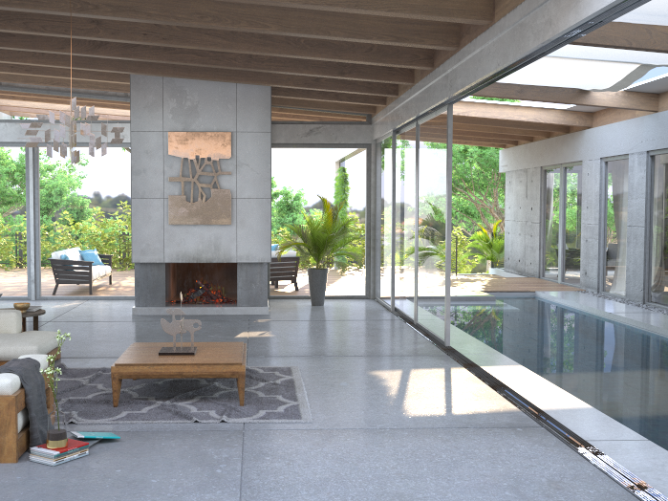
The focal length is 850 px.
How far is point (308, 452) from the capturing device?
5431 millimetres

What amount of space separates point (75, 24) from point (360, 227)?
6778 millimetres

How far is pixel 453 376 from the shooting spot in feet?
26.2

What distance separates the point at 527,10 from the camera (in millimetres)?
6348

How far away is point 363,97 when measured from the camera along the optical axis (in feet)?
42.5

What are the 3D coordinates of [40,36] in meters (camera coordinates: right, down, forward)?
(-3.61, -2.63, 10.28)

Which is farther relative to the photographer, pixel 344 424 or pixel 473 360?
pixel 473 360

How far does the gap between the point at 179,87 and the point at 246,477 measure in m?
8.36

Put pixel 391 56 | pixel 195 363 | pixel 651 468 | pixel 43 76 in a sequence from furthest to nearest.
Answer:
pixel 43 76 > pixel 391 56 > pixel 195 363 > pixel 651 468

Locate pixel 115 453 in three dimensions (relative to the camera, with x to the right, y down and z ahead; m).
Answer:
(-1.40, 1.30, 5.34)

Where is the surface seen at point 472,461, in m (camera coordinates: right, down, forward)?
(0.86, 1.31, 5.30)

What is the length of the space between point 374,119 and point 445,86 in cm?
526

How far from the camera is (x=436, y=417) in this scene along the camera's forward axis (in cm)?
641

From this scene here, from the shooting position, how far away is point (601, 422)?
634cm

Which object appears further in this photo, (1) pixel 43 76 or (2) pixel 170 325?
(1) pixel 43 76

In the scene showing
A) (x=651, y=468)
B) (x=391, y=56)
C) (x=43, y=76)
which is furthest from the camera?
(x=43, y=76)

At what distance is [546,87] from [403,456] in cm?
947

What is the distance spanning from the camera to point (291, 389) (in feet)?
23.9

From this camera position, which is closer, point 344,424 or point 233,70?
point 344,424

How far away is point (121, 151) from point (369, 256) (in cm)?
461

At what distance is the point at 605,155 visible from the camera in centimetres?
1551

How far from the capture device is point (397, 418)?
6.36 metres

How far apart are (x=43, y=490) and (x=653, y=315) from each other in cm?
1021
